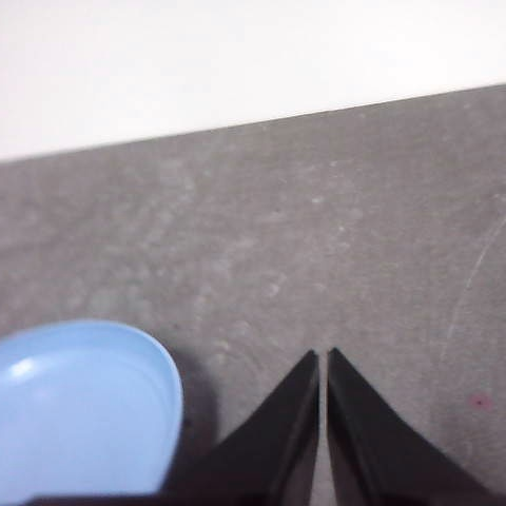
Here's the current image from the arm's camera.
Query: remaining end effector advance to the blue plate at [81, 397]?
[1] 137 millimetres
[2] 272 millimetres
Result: 1
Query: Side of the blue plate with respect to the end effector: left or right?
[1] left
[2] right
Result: 1
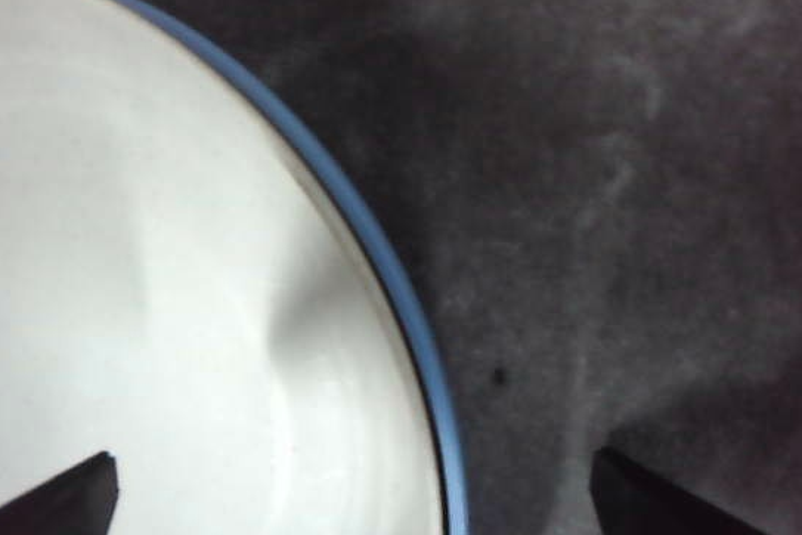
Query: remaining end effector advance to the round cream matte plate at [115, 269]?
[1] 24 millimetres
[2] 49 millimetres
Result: 2
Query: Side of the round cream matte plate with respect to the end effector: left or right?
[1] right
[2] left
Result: 2
